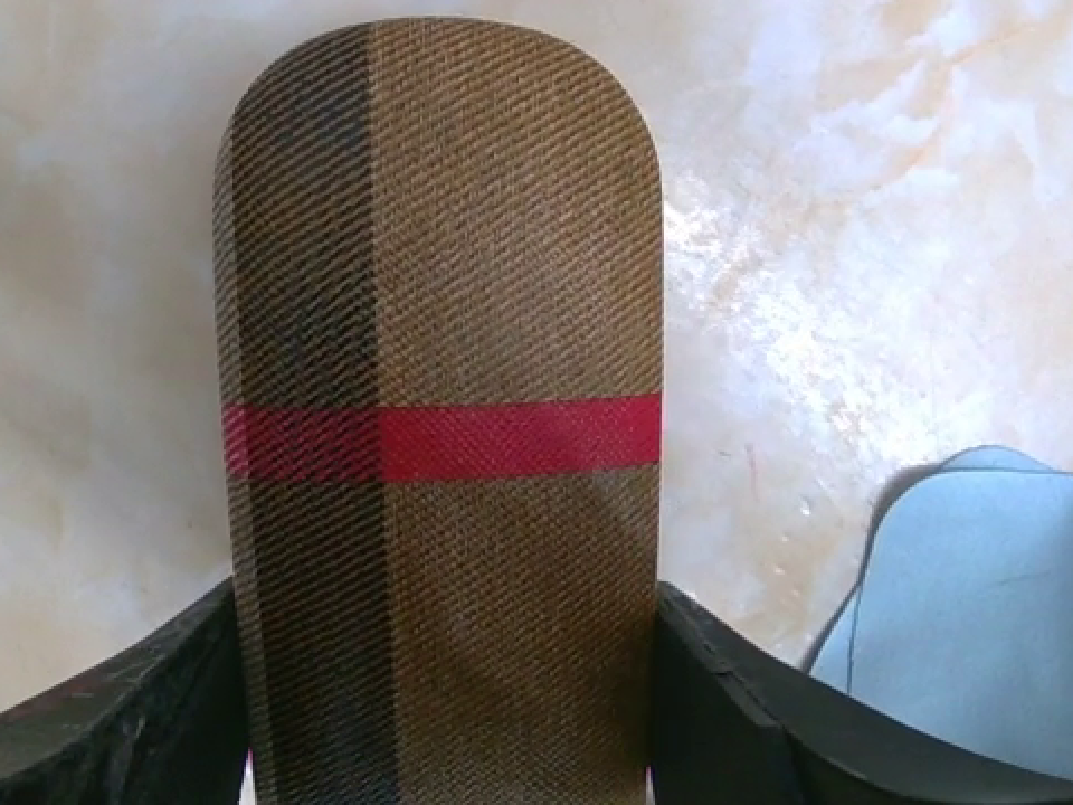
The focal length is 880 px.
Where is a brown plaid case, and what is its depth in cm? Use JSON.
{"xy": [439, 184], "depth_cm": 10.6}
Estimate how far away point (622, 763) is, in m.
0.127
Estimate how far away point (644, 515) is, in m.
0.122
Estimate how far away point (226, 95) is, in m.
0.137
